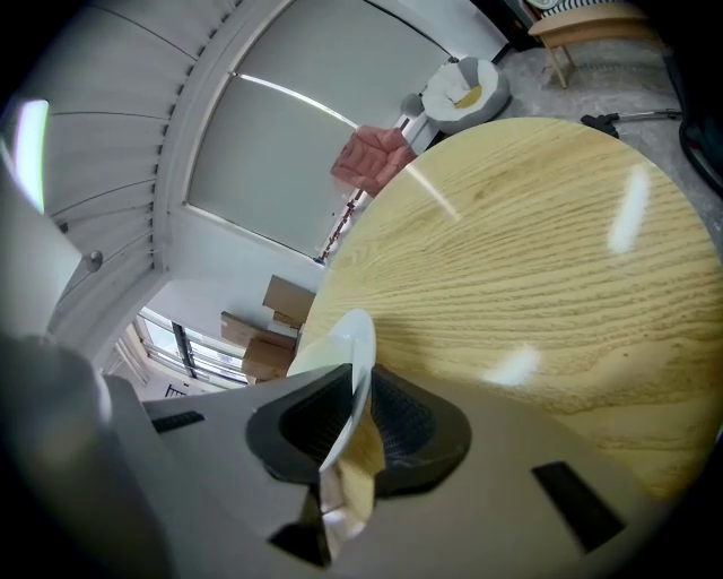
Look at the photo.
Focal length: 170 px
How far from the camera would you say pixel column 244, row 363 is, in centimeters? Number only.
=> 202
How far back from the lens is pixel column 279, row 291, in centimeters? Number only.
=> 231
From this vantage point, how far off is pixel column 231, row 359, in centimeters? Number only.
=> 357
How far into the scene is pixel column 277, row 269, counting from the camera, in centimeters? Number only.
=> 219
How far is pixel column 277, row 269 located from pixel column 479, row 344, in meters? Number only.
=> 2.44
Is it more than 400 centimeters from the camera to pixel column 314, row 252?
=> No.
